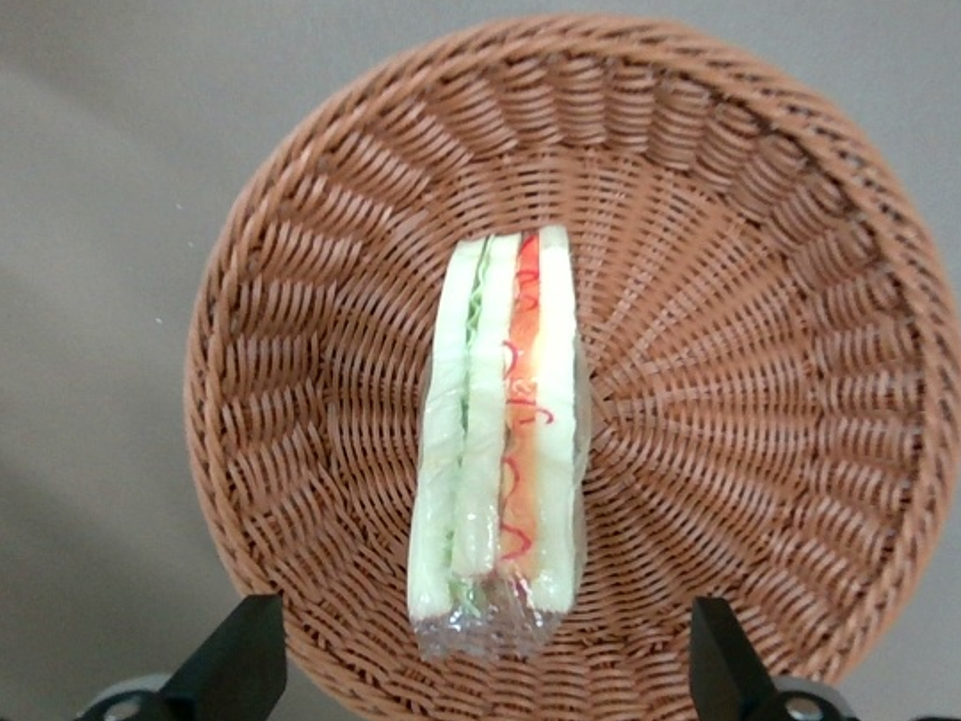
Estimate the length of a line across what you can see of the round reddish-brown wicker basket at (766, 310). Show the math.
Physical size ≈ 28.9 cm
Edge pixels: (233, 576), (910, 207)
Size in pixels = √((910 − 233)² + (576 − 207)²) = 771 px
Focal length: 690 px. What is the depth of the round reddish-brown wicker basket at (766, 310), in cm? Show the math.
Distance from the camera = focal length × physical size ÷ size in pixels = 690 × 28.9 ÷ 771 = 25.9 cm
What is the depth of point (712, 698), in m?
0.126
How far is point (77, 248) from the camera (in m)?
0.311
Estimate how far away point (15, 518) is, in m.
0.332
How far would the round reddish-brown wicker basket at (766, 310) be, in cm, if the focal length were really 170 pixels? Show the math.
Distance from the camera = focal length × physical size ÷ size in pixels = 170 × 28.9 ÷ 771 = 6.4 cm
